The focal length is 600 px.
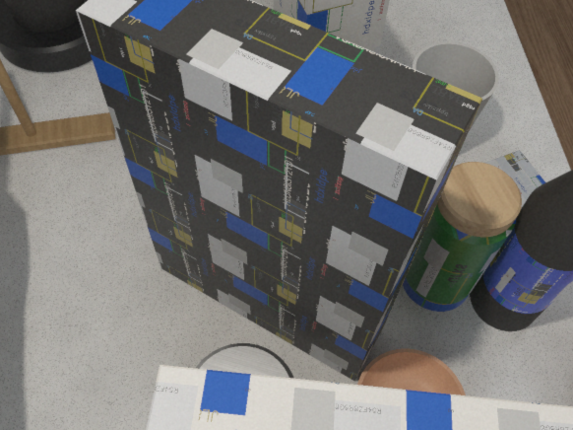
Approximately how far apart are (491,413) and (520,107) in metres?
0.524

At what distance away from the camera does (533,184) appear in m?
0.563

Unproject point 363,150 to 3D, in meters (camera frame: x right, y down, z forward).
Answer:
(0.034, -0.028, 0.261)

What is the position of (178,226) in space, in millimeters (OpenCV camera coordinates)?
(-79, 8, 441)

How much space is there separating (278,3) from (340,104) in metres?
0.282

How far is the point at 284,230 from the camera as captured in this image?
0.357m

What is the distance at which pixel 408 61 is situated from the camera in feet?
2.251

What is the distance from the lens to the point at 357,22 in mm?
482

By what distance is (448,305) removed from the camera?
0.507 meters

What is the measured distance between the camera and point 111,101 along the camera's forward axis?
35.1 cm

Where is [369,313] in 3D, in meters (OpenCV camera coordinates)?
(0.052, 0.062, 0.379)

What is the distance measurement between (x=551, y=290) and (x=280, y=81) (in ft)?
0.940

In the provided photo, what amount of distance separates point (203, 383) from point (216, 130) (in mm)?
151

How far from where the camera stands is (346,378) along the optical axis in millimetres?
491

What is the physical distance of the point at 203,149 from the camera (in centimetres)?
33.6

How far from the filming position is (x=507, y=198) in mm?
415
